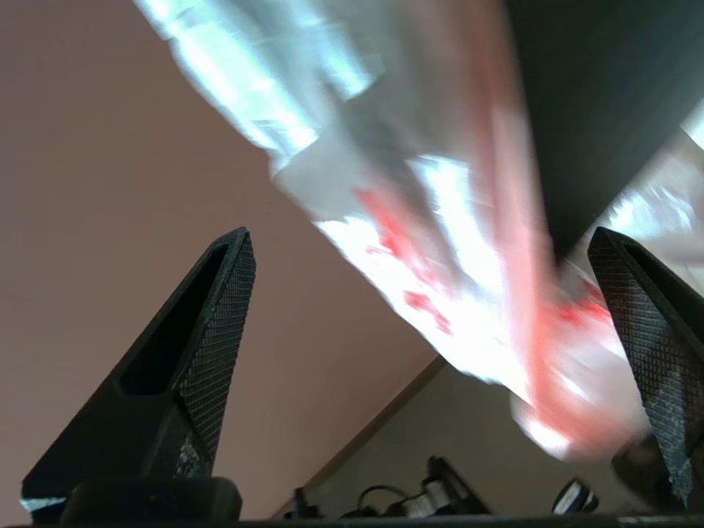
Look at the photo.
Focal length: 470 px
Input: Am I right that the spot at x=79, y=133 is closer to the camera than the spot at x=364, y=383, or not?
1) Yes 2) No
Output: 1
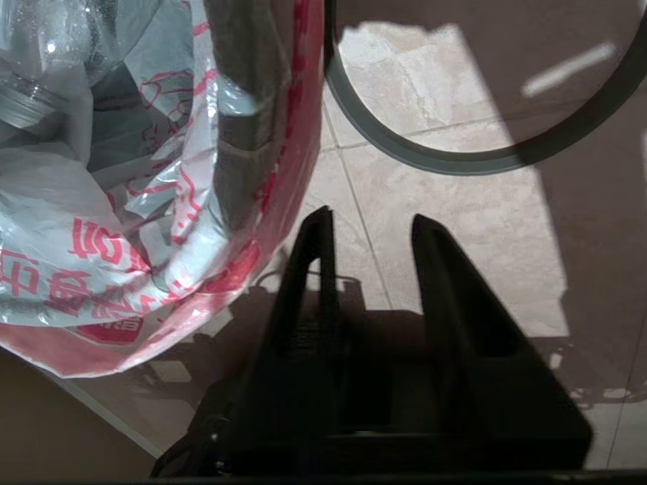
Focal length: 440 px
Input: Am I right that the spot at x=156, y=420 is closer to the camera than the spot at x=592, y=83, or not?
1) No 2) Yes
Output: 1
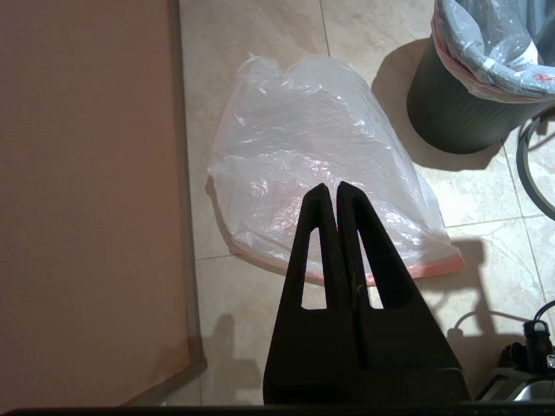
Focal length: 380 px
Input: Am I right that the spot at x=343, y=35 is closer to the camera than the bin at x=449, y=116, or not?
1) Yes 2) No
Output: 2
